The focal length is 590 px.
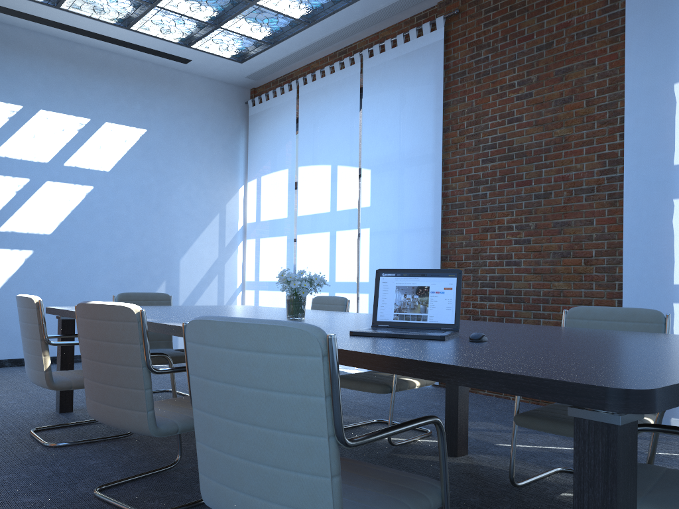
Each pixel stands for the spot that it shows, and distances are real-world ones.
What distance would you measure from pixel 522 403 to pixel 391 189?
8.75ft

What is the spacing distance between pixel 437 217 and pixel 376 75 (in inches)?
76.4

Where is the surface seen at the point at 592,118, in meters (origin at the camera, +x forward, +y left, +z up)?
(4.84, -2.08, 1.32)

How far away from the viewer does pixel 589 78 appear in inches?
192

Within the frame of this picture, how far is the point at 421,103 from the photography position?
619 cm

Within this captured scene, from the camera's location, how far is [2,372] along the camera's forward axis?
643 cm

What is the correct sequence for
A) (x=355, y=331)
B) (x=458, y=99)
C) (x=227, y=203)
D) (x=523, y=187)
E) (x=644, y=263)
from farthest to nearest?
(x=227, y=203) → (x=458, y=99) → (x=523, y=187) → (x=644, y=263) → (x=355, y=331)

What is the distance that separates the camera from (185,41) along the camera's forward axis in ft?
23.9

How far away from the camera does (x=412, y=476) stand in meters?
1.88

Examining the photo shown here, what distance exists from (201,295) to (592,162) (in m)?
5.57

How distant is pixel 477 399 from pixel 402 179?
246cm

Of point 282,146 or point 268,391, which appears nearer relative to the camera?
point 268,391

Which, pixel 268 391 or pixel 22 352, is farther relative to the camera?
pixel 22 352

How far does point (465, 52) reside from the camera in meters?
5.86

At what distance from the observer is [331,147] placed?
7309mm

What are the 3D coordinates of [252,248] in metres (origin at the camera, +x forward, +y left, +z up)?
(8.67, 1.28, 0.43)

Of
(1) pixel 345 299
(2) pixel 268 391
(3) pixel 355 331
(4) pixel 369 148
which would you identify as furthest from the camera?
(4) pixel 369 148

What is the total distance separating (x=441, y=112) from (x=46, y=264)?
4978 millimetres

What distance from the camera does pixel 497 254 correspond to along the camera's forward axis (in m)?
5.51

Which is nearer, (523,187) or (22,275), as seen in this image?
(523,187)

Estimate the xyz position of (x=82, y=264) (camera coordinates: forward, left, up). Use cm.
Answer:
(739, 323, 17)

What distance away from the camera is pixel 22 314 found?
12.0ft

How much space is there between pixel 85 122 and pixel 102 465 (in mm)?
5485
